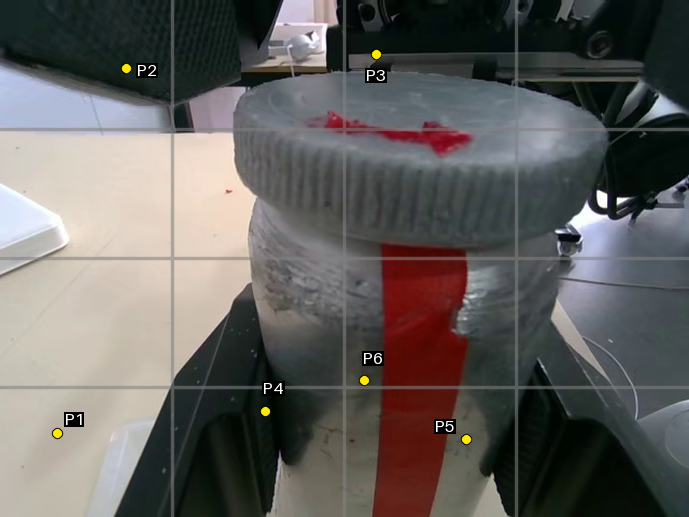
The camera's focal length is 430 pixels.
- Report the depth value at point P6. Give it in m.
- about 0.056 metres
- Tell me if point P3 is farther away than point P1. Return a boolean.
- false
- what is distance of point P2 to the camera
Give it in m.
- about 0.060 metres
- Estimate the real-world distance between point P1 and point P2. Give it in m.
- about 0.236 metres
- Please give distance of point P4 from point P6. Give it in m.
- about 0.019 metres
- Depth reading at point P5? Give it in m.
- about 0.061 metres
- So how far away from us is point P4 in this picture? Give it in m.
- about 0.065 metres
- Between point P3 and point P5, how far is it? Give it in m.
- about 0.091 metres
